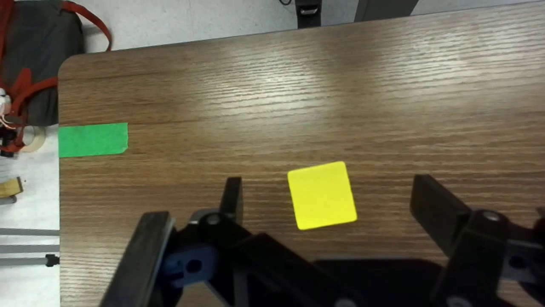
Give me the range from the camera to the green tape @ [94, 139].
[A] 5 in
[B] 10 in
[B]
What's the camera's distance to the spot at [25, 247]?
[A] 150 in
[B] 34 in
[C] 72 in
[B]
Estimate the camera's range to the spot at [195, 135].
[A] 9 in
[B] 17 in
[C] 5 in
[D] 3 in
[A]
